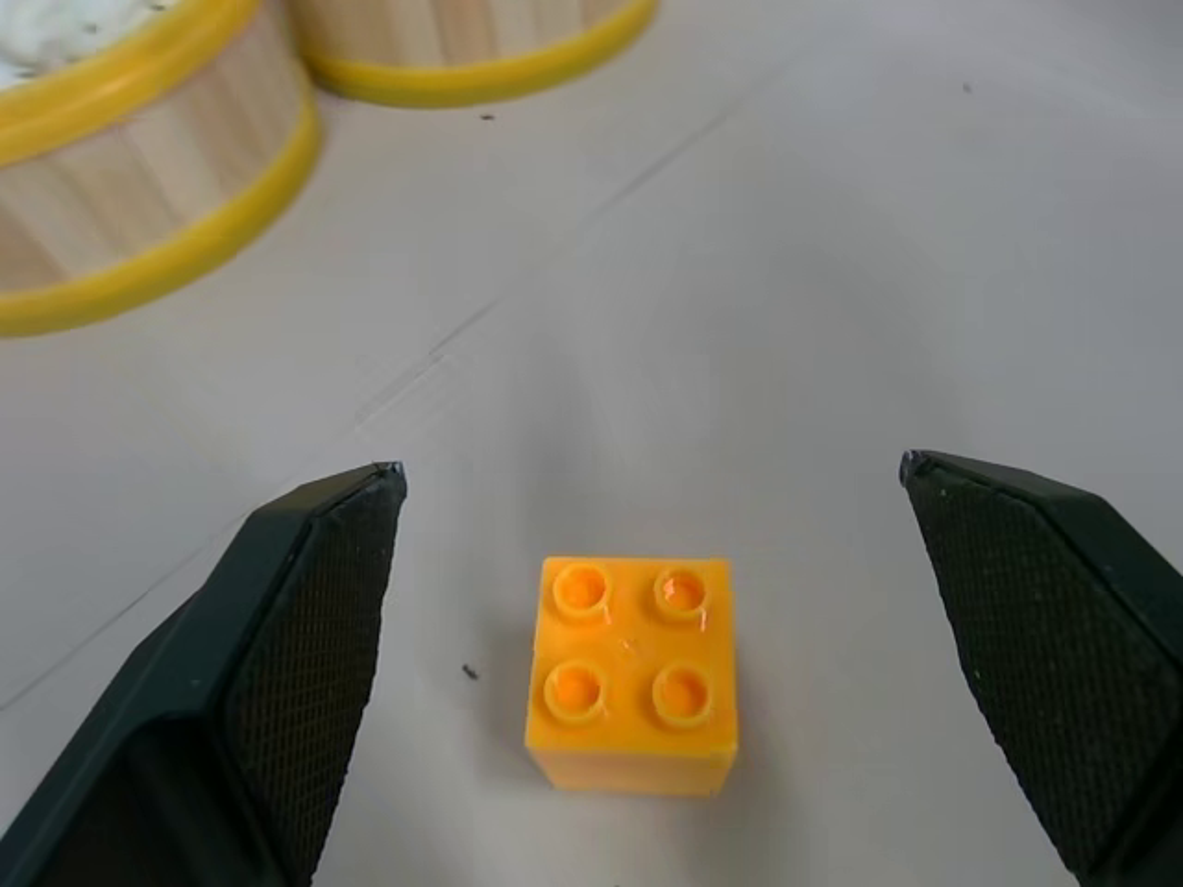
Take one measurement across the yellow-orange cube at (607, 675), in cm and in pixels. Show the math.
True span ≈ 3.3 cm
Edge pixels: (532, 674), (734, 678)
Span in the image = √((734 - 532)² + (678 - 674)²) = 202 px
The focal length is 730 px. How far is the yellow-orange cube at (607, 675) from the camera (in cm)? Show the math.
Depth = focal length · true span / span in the image = 730 · 3.3 / 202 = 11.9 cm
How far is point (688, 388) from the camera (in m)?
0.204
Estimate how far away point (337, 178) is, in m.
0.279
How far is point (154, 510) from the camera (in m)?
0.196
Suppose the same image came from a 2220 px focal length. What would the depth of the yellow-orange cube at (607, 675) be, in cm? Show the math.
Depth = focal length · true span / span in the image = 2220 · 3.3 / 202 = 36.3 cm
